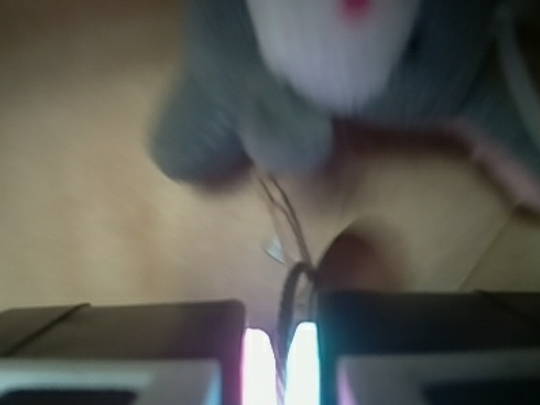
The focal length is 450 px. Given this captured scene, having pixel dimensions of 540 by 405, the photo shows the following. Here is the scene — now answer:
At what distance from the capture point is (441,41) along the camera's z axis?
0.207 feet

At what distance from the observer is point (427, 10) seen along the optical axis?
60mm

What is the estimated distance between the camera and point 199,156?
85 millimetres

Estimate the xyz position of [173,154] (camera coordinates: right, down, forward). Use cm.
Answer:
(-1.8, -0.9, 8.6)

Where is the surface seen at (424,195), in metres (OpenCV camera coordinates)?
(0.033, -0.001, 0.097)

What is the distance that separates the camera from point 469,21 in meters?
0.064

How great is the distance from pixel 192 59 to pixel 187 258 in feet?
0.143

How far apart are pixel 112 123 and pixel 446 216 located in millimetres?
78

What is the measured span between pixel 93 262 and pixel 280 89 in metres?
0.062

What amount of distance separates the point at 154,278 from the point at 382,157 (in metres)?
0.057

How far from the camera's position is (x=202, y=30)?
7.5cm

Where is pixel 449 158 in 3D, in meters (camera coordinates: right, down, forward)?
(0.039, -0.009, 0.097)

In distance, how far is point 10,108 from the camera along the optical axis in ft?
0.343

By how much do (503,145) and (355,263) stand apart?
38 millimetres

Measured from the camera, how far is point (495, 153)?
0.250 feet

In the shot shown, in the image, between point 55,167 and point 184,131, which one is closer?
point 184,131

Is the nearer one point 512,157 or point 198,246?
point 512,157

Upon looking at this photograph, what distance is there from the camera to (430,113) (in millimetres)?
70

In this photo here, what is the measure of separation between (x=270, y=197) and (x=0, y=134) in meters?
0.067

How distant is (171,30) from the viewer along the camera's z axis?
0.334 ft

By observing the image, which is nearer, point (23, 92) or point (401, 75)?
point (401, 75)
